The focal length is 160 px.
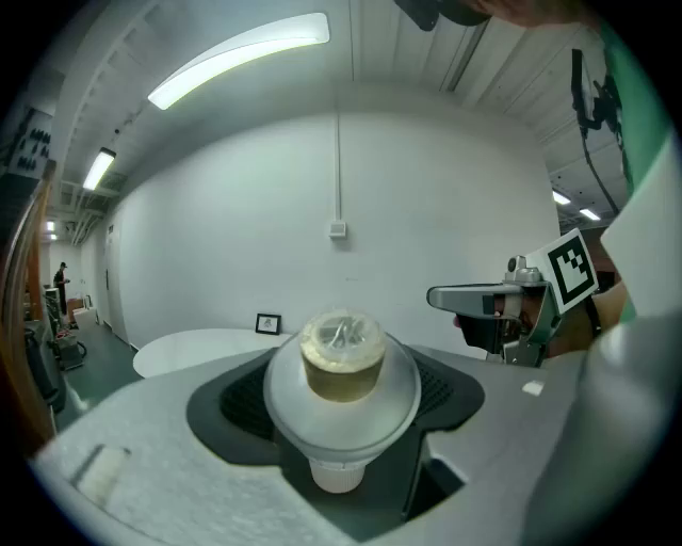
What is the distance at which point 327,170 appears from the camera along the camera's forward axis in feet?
2.87

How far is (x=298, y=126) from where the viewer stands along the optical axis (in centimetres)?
88.2

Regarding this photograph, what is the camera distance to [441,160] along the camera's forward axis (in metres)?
0.80

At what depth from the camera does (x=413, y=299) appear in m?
0.85

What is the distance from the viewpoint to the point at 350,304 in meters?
0.88

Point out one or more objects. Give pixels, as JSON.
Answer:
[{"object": "small pale plastic bottle", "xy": [342, 367]}]

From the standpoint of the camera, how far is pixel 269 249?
922 millimetres

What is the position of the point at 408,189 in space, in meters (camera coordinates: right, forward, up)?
(0.390, 0.834, 0.473)

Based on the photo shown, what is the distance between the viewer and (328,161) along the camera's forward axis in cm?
87.1

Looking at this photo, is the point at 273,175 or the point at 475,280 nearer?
the point at 475,280

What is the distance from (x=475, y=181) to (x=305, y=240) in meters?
1.16

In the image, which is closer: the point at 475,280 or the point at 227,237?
the point at 475,280

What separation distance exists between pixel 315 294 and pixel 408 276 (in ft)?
1.73

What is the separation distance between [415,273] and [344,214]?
0.51m

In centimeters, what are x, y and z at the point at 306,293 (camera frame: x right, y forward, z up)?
(-20.1, 90.5, -13.2)

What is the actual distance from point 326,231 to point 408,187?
54.7 cm

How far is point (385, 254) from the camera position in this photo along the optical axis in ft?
2.82
